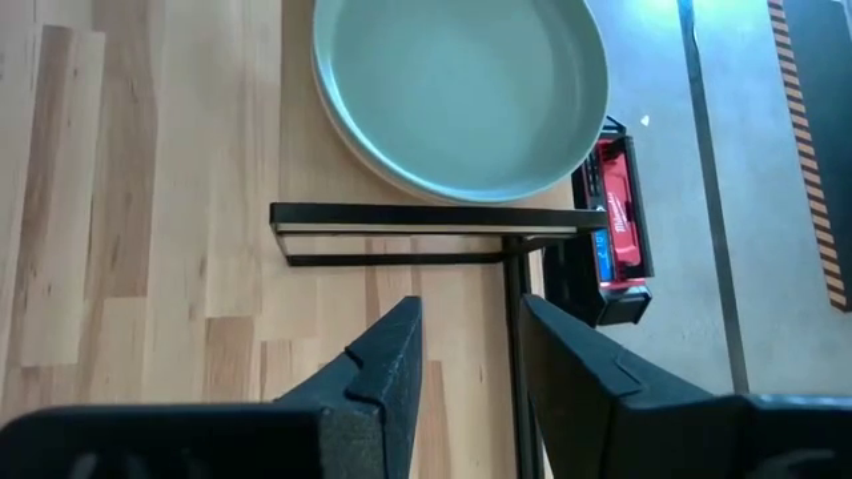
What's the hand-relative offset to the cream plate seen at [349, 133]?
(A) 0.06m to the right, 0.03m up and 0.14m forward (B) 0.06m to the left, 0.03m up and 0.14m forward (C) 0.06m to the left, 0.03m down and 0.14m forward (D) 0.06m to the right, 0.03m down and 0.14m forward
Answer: (B) 0.06m to the left, 0.03m up and 0.14m forward
